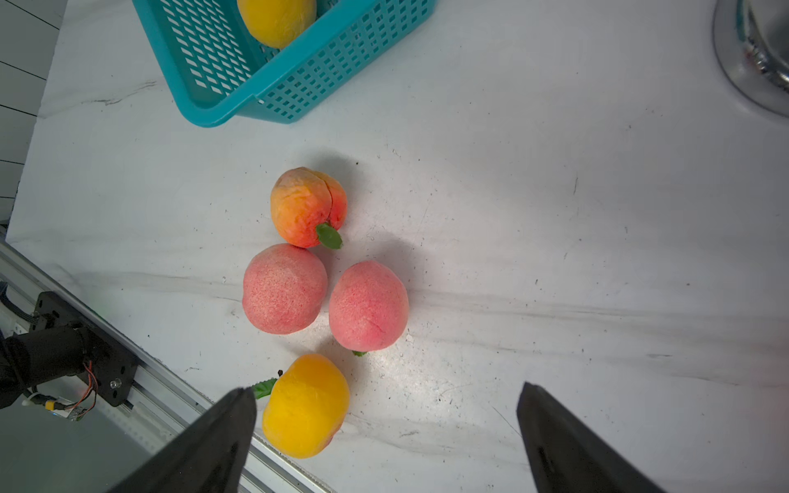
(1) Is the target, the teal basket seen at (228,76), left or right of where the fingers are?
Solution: Left.
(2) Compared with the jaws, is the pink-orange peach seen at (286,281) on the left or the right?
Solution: Left.
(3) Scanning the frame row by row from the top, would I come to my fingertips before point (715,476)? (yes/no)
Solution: Yes.
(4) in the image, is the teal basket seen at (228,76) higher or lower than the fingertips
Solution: Higher.
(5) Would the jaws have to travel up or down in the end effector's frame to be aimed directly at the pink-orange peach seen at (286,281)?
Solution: Down.
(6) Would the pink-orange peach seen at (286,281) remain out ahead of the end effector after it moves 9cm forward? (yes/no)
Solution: Yes.
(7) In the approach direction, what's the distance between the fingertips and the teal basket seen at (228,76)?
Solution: 247mm.
